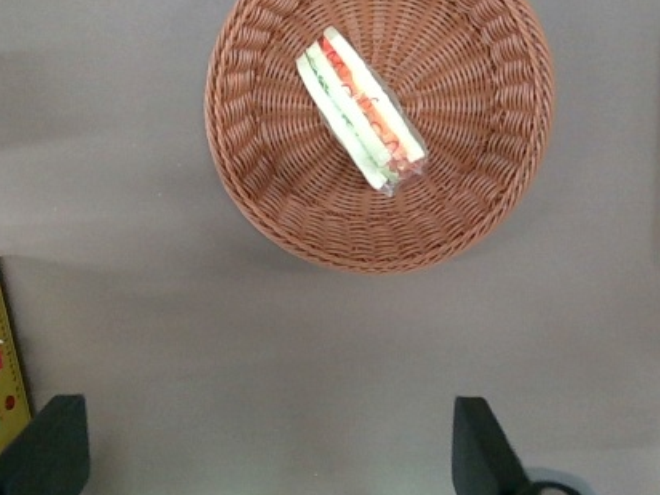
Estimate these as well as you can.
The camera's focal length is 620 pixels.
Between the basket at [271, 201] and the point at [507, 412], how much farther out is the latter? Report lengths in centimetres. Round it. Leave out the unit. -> 12
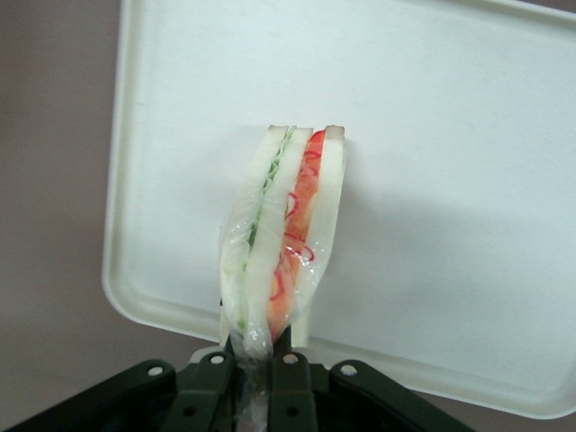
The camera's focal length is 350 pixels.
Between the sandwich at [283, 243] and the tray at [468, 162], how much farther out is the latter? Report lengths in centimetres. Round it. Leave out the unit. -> 8
